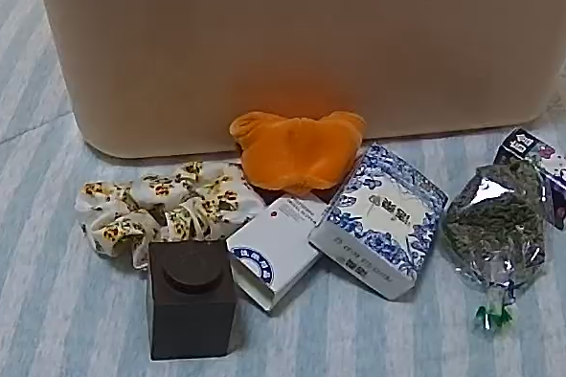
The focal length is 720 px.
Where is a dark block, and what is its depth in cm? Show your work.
Location: (193, 299)
Edge pixels: (191, 240), (194, 358)
Apparent span = √((194 - 191)² + (358 - 240)²) = 118 px
Real span ≈ 4.9 cm
Depth = focal length × real span / apparent span = 720 × 4.9 / 118 = 29.9 cm
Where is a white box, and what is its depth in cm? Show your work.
Location: (275, 253)
Edge pixels: (250, 220), (308, 270)
Apparent span = √((308 - 250)² + (270 - 220)²) = 77 px
Real span ≈ 3.3 cm
Depth = focal length × real span / apparent span = 720 × 3.3 / 77 = 30.9 cm
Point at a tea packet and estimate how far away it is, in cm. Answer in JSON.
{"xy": [496, 223], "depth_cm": 31.6}
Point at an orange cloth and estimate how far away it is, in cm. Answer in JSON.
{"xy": [294, 148], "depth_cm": 32.6}
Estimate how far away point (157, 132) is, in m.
0.35
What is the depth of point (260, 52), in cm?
31.7
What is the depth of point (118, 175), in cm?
36.7
